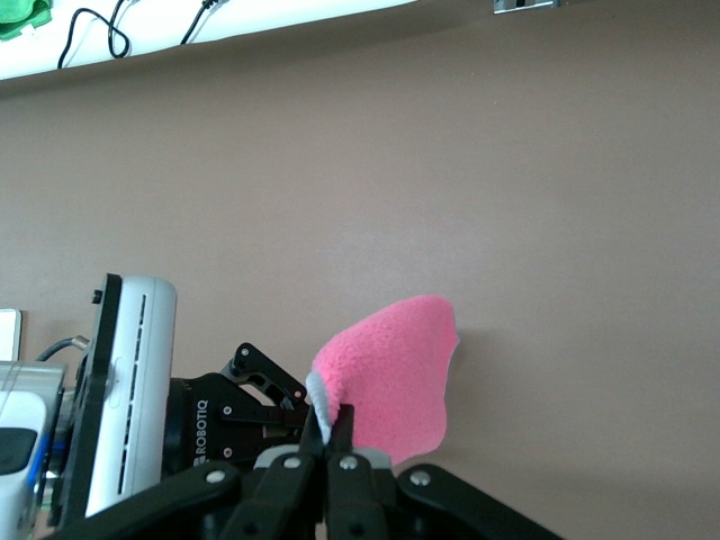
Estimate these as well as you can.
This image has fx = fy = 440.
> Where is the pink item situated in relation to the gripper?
The pink item is held between the fingers of the gripper.
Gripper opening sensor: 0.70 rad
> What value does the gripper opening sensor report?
The gripper opening sensor reports 0.70 rad.
> The spot at pixel (446, 25) and the spot at pixel (556, 398): which of them is farther from the lens? Answer in a sentence.
The spot at pixel (446, 25), it's more distant.
> What's the distance from my viewpoint to the spot at pixel (458, 435) in millimetres? Answer in a sentence.
I'd estimate 504 millimeters.
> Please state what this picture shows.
The picture shows a robot gripper holding a pink, fuzzy cloth in front of a plain brownish-grey surface.
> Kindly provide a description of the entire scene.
Black gripper parts and white and grey robotic equipment occupy the lower part of the view, with a soft pink cloth in the gripper's grasp. A plain brownish-grey surface fills most of the background. Black cables and a green object are visible against a bright white area at the upper left.
> Check whether the distance from the camera to the towel at (395, 370) exceeds 90 millimeters.
Yes
> between the spot at pixel (636, 99) and the spot at pixel (178, 118) which is further from camera
Tell me briefly.
Looks like the spot at pixel (178, 118).
